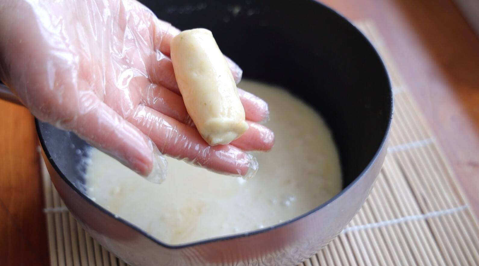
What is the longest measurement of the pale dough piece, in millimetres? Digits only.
66

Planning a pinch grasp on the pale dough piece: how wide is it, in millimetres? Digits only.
29

